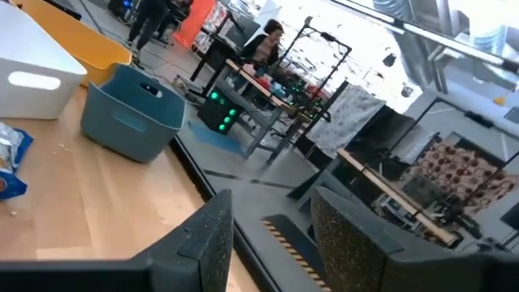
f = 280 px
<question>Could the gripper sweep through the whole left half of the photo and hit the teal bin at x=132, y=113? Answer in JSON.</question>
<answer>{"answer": "yes"}</answer>
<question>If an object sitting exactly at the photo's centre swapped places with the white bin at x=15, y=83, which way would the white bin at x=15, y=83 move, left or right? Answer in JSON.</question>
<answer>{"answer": "right"}</answer>
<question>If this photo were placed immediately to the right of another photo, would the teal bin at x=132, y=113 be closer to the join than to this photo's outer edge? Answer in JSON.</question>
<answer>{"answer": "yes"}</answer>
